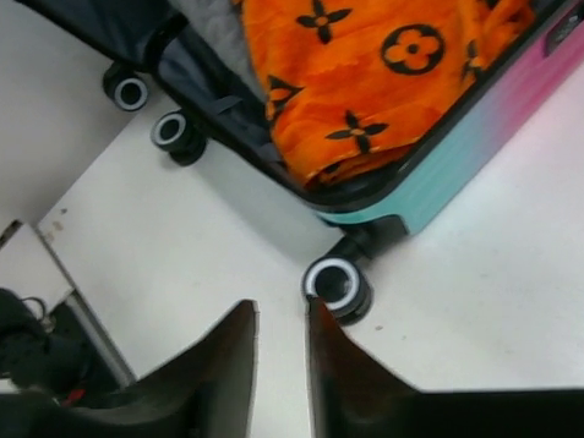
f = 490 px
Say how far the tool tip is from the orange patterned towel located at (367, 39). 371 millimeters
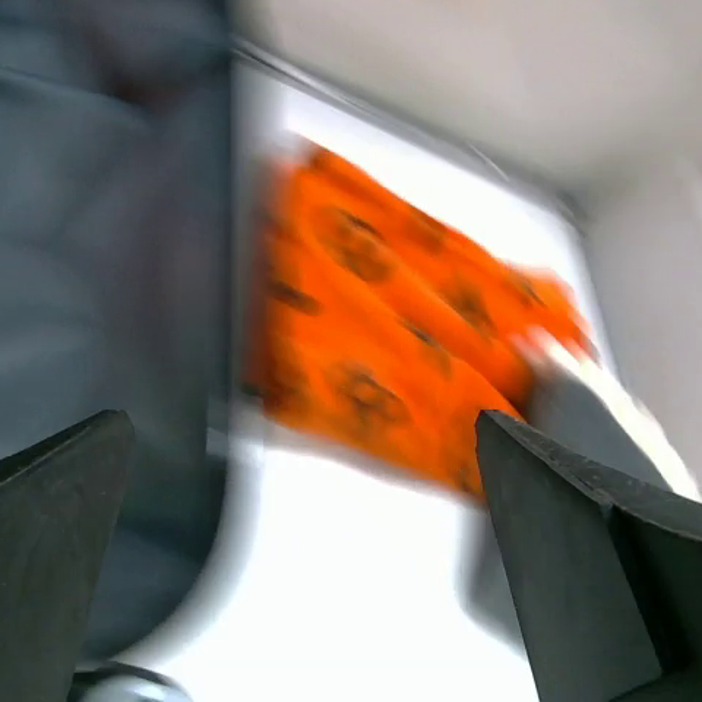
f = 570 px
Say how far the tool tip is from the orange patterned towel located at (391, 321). 291 millimeters
